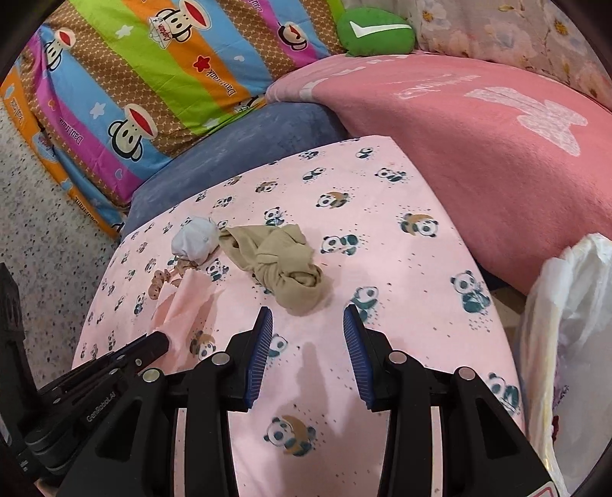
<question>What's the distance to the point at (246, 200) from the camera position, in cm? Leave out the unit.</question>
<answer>31.7</answer>
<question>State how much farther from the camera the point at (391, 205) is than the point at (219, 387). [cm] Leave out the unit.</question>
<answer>15.4</answer>
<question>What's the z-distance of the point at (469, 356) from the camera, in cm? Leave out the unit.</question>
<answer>11.5</answer>
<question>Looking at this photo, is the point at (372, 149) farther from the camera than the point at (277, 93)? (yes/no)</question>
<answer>no</answer>
